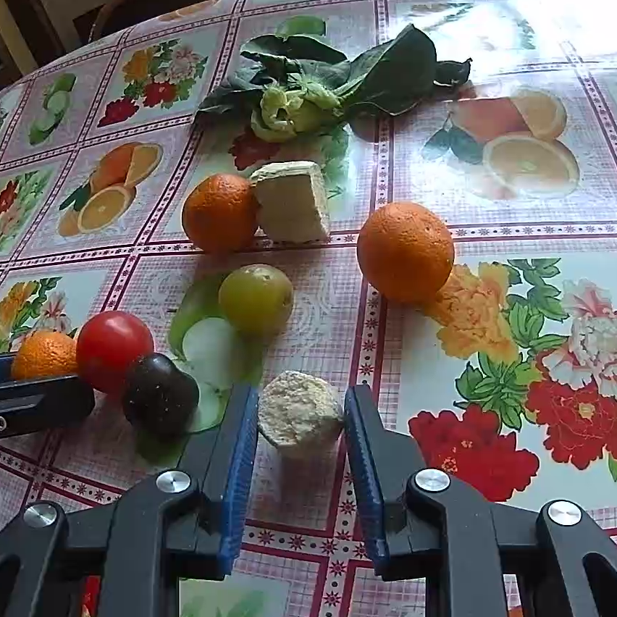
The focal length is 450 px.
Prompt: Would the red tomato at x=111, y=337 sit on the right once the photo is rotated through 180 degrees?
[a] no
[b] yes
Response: b

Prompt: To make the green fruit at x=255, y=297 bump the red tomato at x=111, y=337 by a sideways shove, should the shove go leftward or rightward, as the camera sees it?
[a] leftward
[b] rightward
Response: a

